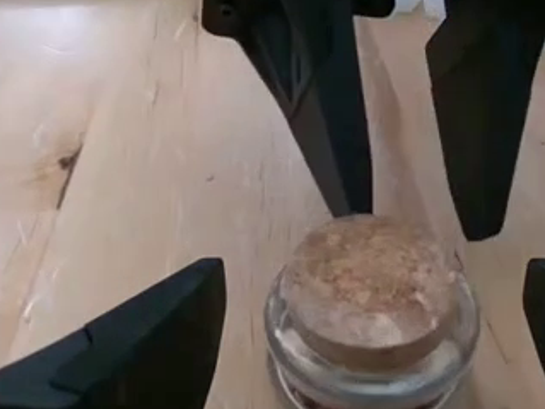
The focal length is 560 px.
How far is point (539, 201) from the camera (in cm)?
19.1
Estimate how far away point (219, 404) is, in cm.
13.9
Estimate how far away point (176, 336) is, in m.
0.080
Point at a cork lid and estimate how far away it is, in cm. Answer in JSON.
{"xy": [369, 272], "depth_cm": 9.4}
